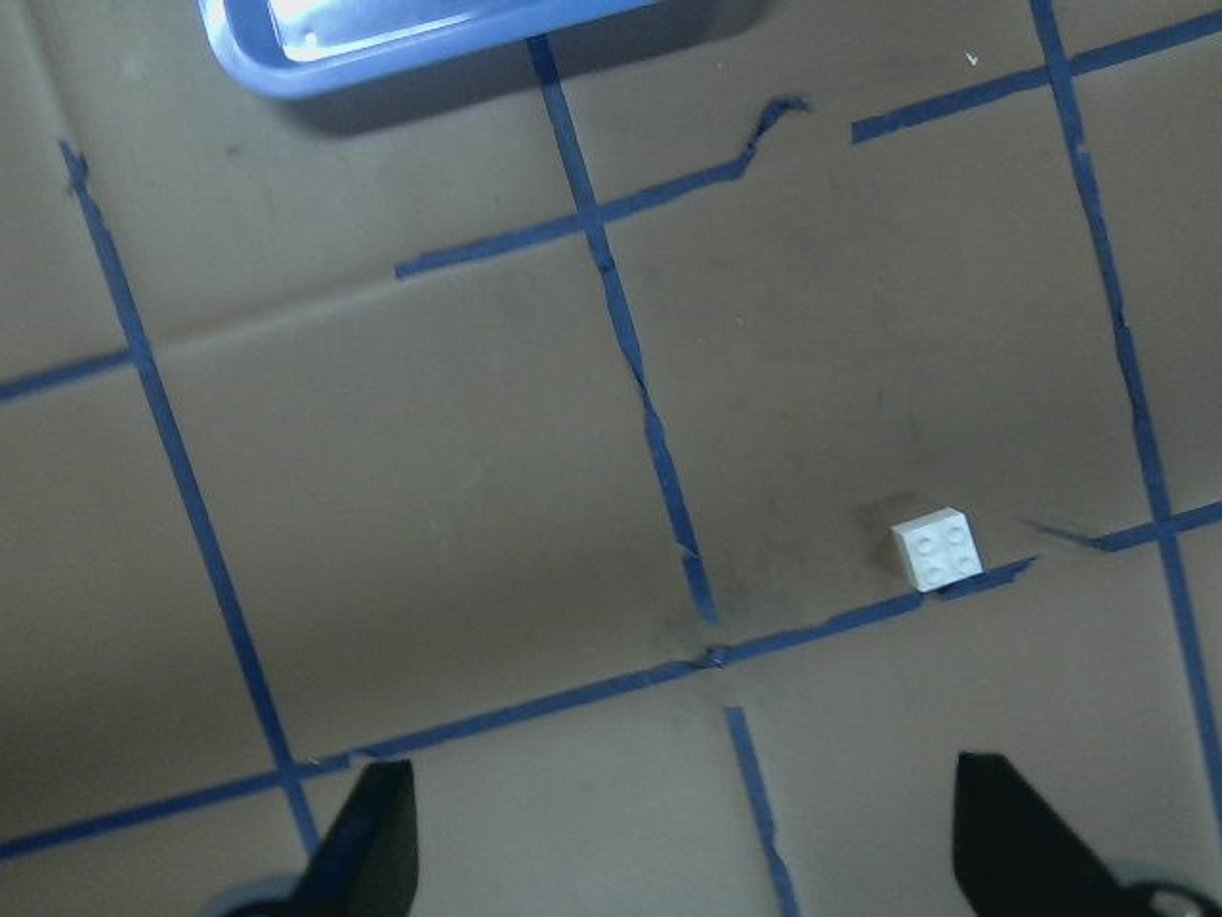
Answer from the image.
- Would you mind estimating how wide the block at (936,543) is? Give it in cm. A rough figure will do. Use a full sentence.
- The block at (936,543) is roughly 4 cm across.
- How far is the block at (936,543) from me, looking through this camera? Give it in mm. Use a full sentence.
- The estimated depth of the block at (936,543) from the camera is 440 mm.
